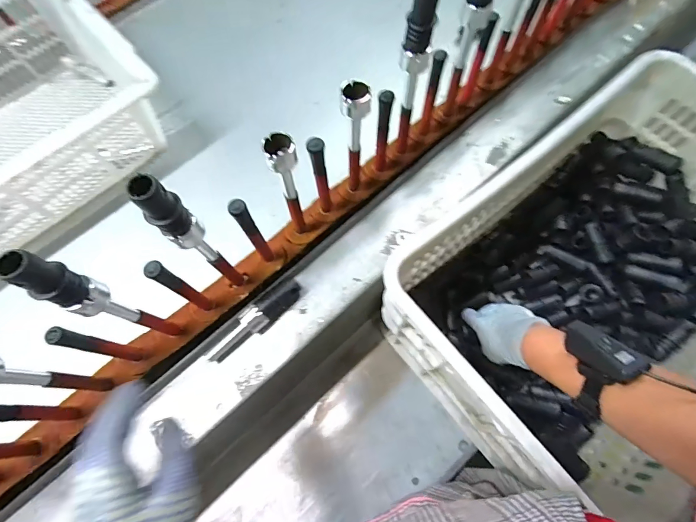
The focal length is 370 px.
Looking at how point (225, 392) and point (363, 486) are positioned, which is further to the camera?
point (363, 486)

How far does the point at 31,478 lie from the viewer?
46.6 cm

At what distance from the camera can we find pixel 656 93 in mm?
581

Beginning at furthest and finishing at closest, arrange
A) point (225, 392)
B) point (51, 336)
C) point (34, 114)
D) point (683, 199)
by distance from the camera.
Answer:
point (34, 114)
point (683, 199)
point (225, 392)
point (51, 336)

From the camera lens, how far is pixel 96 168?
1.930ft

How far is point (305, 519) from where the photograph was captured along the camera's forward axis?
59.2 centimetres

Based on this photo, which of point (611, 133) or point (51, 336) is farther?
point (611, 133)

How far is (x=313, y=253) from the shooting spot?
54.4 cm

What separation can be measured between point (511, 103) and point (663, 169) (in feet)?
0.880

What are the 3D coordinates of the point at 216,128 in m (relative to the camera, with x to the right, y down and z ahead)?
(-0.245, -0.248, 0.697)

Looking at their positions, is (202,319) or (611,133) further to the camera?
(611,133)

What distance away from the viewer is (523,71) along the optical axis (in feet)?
2.206

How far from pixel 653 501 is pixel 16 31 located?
3.678 feet

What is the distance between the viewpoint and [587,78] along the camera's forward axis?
0.660 metres

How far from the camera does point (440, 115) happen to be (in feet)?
1.990

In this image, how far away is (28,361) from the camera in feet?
1.981

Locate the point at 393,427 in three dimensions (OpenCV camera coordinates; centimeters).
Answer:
(7.7, 28.3, 63.5)

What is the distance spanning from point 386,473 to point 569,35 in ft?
2.797

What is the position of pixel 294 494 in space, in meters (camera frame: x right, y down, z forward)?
(-0.087, 0.379, 0.606)

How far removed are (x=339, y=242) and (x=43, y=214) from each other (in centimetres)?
47.9

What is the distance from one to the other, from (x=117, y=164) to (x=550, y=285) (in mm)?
785

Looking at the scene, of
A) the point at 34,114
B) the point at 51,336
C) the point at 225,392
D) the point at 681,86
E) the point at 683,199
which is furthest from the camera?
the point at 34,114

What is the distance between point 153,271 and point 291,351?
0.690 feet
